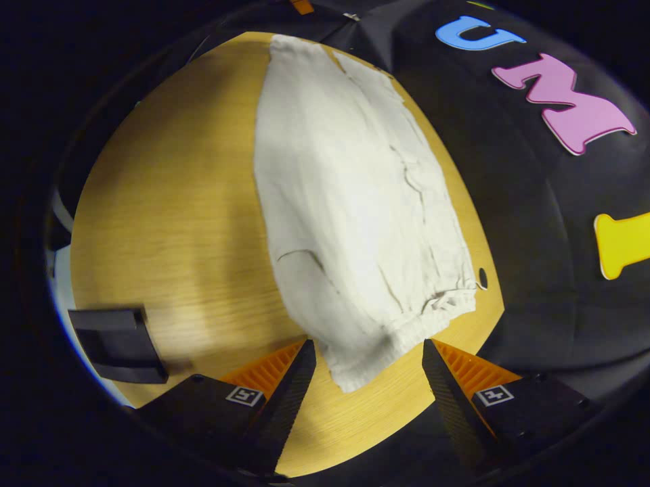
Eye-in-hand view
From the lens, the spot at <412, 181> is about 12 in away.
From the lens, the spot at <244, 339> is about 5 in away.
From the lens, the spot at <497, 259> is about 16 in away.
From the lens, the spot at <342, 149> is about 9 in away.
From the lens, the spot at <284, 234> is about 7 in away.
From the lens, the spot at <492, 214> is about 16 in away.
